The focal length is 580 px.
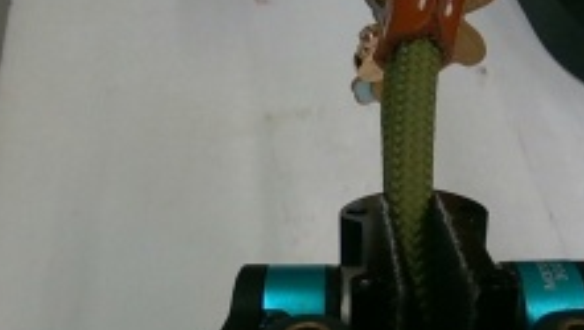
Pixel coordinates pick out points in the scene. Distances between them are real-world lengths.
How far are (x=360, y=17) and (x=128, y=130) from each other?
14.7 centimetres

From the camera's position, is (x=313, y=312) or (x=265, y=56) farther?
(x=265, y=56)

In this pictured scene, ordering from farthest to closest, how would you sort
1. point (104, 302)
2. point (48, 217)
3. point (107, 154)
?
point (107, 154) > point (48, 217) > point (104, 302)

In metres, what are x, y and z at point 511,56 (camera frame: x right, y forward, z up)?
(0.123, 0.318, 0.061)

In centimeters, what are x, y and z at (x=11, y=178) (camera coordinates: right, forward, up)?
(-13.3, 28.9, -0.7)

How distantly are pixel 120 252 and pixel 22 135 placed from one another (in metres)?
0.090

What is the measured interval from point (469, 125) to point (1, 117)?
0.788ft

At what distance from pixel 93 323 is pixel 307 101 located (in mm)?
149

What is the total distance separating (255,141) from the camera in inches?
11.51

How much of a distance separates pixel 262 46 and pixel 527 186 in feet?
0.534

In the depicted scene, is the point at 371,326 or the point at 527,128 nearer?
the point at 371,326

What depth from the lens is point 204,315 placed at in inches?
9.41

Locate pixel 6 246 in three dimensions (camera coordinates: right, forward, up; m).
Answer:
(-0.126, 0.266, -0.037)

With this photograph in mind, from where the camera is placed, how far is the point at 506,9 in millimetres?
341

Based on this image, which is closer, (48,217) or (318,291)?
(318,291)

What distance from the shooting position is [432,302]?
0.299 feet

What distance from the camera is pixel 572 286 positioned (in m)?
0.078

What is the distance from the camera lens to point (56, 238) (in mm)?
266

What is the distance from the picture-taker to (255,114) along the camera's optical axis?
0.992 feet

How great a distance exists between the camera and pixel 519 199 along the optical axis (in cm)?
26.3

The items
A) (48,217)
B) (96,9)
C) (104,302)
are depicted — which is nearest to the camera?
(104,302)

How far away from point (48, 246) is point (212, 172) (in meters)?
0.079

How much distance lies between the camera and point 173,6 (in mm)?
357
